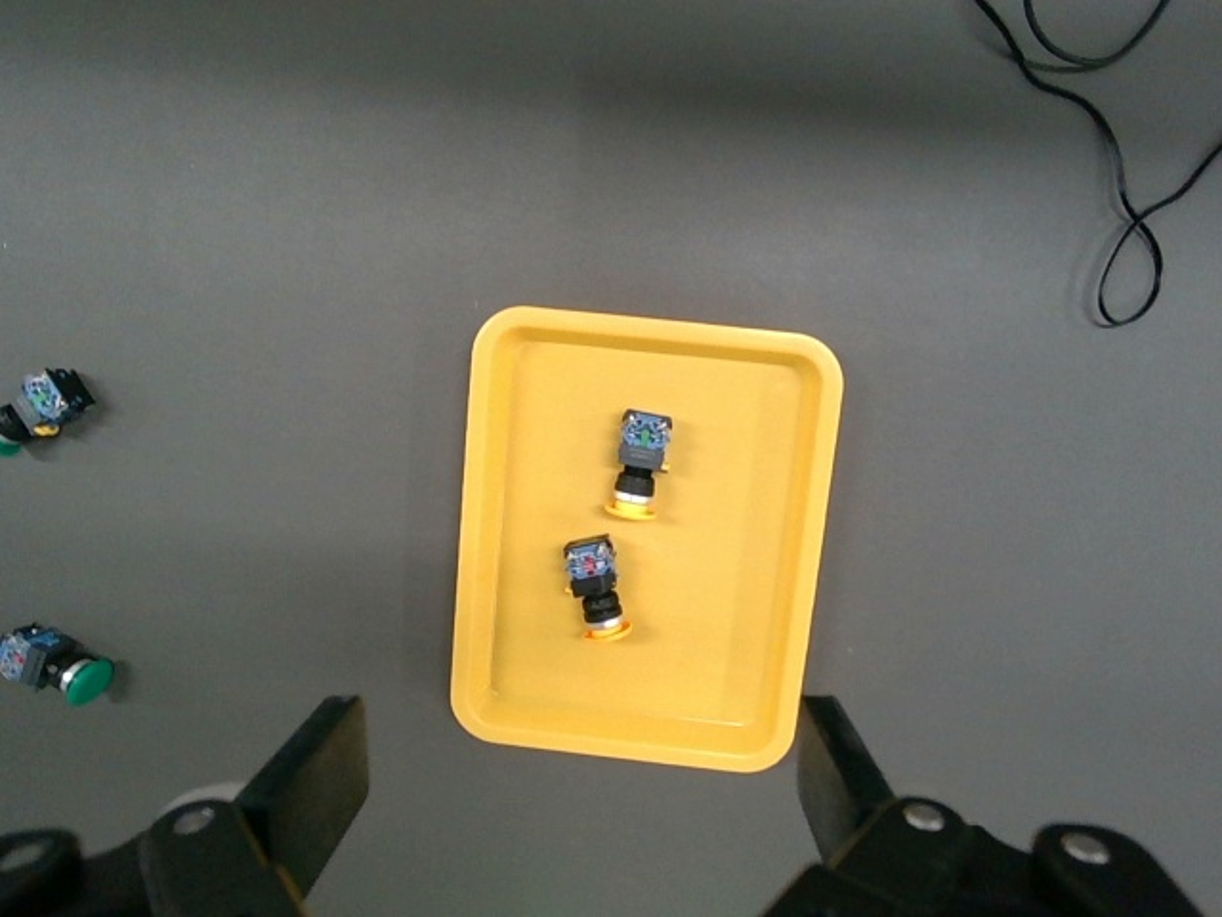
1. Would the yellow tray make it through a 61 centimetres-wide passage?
Yes
